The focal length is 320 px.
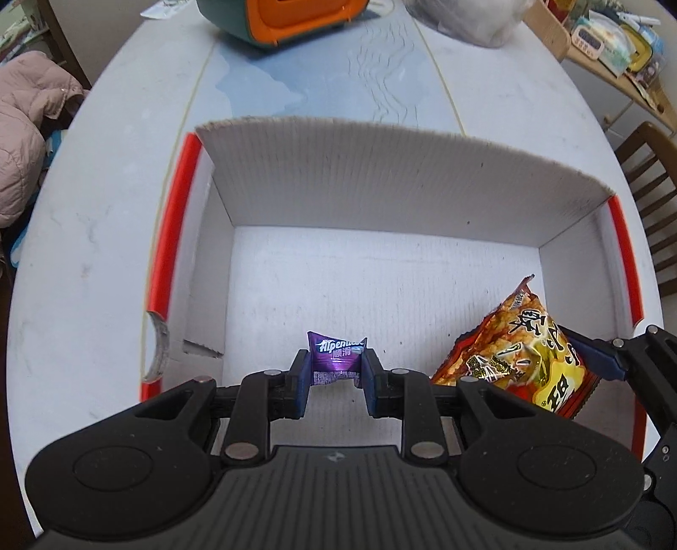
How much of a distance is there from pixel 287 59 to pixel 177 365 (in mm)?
346

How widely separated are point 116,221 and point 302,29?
11.65 inches

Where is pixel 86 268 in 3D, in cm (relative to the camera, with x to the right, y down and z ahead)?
(-21.7, -1.1, 21.5)

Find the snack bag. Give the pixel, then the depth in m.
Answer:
(520, 355), 0.130 m

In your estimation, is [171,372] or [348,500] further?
[171,372]

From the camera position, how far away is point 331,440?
7.76 inches

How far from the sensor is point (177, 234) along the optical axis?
0.125 m

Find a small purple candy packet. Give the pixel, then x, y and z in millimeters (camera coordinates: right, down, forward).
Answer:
(336,358), at (1, 37, 152)

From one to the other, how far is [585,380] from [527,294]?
0.216 ft

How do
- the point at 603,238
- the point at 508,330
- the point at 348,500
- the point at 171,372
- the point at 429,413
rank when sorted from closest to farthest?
the point at 348,500
the point at 429,413
the point at 171,372
the point at 508,330
the point at 603,238

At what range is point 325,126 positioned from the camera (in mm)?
142

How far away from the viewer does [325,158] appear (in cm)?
16.4

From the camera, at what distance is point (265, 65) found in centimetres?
29.6

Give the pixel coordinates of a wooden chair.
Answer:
(664, 149)

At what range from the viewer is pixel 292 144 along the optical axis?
0.153 meters

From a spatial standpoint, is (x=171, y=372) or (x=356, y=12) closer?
(x=171, y=372)

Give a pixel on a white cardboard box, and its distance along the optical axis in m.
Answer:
(381,178), 0.180 m

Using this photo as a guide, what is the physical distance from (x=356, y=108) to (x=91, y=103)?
345mm

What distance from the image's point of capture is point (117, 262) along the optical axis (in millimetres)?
219

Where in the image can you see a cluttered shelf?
[609, 38]

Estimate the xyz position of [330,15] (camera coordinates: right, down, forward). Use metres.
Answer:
(-0.006, -0.333, 0.292)

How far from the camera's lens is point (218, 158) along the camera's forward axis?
15.8cm
